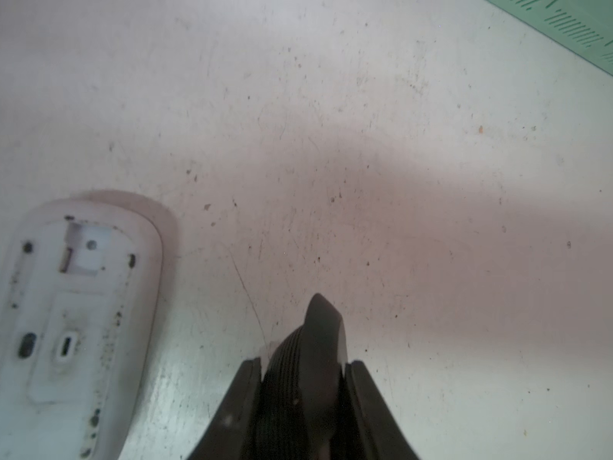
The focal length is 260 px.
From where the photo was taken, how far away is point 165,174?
0.460 ft

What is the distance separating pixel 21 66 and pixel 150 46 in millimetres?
58

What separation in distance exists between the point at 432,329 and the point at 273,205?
0.459 ft

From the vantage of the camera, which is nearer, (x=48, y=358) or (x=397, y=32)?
(x=48, y=358)

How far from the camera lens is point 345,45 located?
0.185 m

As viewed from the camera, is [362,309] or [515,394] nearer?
[362,309]

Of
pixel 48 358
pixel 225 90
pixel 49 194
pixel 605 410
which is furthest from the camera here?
pixel 605 410

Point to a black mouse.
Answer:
(321, 326)

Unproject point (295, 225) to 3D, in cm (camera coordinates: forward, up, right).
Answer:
(16.0, 0.3, -0.7)

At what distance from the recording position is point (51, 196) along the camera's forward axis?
0.408 ft

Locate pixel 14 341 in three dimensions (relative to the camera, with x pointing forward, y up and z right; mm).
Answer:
(96, -39, -108)

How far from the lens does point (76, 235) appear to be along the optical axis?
0.106 meters

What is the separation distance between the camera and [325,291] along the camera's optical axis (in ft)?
0.531

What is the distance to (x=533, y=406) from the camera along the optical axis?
0.678 ft

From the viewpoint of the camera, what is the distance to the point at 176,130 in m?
0.144

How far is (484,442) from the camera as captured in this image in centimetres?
18.9

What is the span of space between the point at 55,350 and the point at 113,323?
20mm

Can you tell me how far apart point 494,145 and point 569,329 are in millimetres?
169
